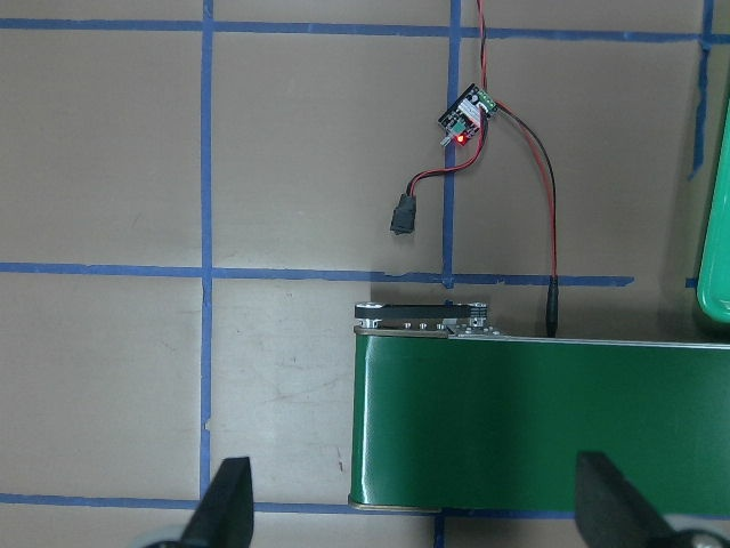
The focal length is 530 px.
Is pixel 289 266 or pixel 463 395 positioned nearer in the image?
pixel 463 395

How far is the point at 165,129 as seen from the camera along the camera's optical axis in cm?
52.0

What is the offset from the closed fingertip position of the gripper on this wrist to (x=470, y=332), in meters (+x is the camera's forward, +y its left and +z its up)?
(0.305, -0.078, 0.008)

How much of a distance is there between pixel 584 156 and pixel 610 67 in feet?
0.29

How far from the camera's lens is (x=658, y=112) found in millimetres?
516

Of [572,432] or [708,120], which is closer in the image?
[572,432]

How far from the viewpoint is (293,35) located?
0.51m

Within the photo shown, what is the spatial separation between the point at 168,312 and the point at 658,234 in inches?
19.45

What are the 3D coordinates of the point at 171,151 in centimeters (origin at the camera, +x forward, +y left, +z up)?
(52.2, 19.4, 12.3)

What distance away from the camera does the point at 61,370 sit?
1.753 ft

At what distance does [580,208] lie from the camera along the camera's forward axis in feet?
1.71

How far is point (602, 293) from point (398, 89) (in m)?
0.29

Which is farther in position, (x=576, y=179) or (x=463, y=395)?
(x=576, y=179)

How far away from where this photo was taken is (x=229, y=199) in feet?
1.72

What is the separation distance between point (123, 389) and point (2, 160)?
0.845 ft

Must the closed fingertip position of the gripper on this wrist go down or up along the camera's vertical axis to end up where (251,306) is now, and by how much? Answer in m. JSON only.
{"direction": "up", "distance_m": 0.027}

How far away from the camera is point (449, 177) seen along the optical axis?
1.709 feet

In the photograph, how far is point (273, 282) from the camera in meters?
0.53

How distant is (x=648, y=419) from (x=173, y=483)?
0.46m

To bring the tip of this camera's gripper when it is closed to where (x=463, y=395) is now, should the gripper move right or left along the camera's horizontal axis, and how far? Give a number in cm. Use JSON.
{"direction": "right", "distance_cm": 7.0}

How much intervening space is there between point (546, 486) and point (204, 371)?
13.40 inches

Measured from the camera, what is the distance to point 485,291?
52.7cm

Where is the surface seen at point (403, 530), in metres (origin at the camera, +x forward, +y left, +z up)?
(0.541, -0.036, -0.260)

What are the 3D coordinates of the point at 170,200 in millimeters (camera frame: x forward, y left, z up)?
(524, 196, 75)

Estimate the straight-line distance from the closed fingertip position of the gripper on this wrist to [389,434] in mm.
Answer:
311
